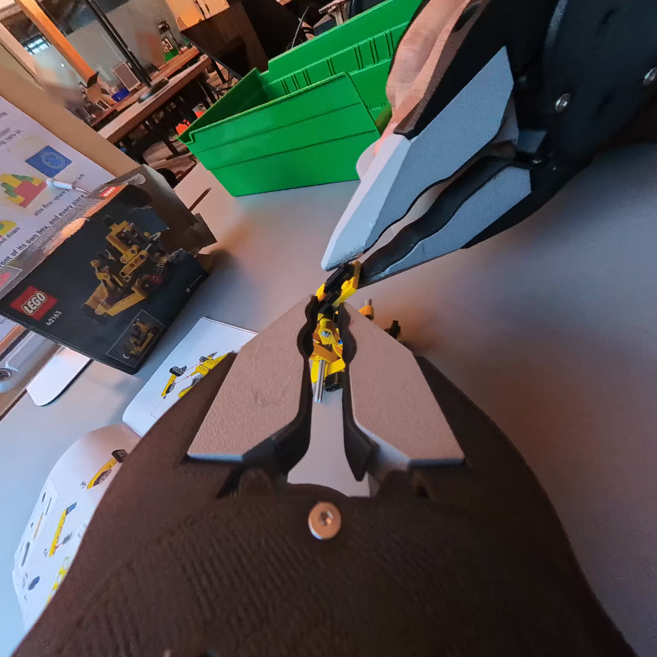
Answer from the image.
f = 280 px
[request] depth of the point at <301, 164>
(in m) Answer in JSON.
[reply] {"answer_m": 0.342}
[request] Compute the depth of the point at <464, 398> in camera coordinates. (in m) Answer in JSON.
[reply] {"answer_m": 0.079}
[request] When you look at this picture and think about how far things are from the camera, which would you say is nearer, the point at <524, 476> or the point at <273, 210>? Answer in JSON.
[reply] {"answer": "point at <524, 476>"}
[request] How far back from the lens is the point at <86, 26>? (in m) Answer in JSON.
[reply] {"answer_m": 4.397}
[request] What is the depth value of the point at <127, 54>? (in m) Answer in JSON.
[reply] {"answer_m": 1.642}
